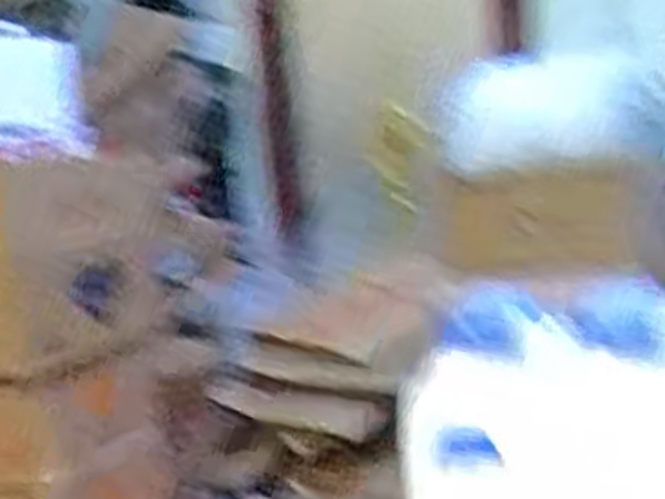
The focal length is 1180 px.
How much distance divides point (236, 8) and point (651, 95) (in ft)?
3.305

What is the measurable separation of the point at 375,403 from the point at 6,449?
0.851m

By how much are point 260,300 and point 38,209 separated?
0.909m

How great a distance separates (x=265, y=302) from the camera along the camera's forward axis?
268.0 cm

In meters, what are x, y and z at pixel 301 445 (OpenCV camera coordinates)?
(-0.064, 0.407, 2.440)

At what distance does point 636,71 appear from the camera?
262.7 centimetres

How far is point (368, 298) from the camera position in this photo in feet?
8.726

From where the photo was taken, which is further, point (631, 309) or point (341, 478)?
point (341, 478)

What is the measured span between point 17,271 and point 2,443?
266 millimetres

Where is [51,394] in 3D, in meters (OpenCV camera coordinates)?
(-0.429, 0.223, 1.829)

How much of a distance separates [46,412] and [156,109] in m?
0.872

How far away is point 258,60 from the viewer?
295.5 cm

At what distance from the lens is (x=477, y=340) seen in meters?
0.622

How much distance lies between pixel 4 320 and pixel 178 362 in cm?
71.6

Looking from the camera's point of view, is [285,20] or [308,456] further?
[285,20]

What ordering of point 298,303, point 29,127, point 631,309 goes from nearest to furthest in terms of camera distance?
1. point 631,309
2. point 29,127
3. point 298,303

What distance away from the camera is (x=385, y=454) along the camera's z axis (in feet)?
8.018

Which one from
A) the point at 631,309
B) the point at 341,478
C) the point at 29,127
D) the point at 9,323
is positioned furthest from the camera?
the point at 341,478

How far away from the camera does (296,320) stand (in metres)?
2.626

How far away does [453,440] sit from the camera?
0.581 meters

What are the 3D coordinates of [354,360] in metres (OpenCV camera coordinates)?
(0.046, 0.235, 2.501)

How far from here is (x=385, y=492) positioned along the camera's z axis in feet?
7.717

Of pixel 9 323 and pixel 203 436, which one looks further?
pixel 203 436
